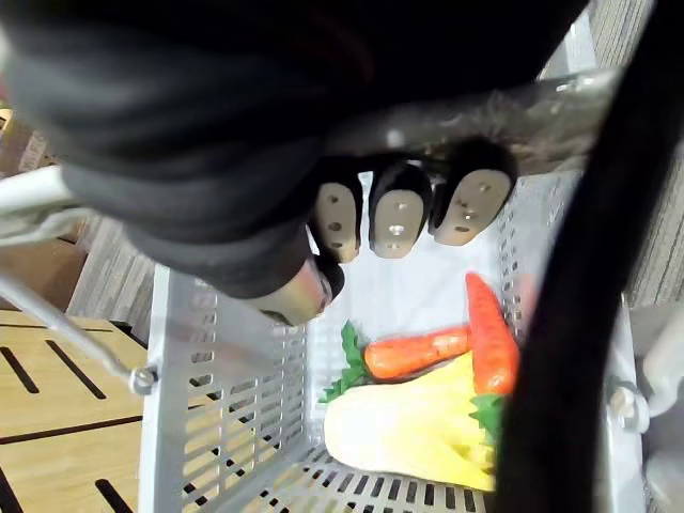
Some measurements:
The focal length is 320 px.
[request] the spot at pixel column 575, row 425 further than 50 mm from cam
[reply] yes
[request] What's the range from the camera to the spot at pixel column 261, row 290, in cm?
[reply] 7.6 cm
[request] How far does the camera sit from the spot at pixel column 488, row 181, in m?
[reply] 0.076 m
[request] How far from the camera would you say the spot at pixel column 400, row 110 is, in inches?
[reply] 2.7 in
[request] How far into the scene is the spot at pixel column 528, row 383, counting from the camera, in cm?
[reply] 15.5 cm
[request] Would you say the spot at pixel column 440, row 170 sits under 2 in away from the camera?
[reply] no
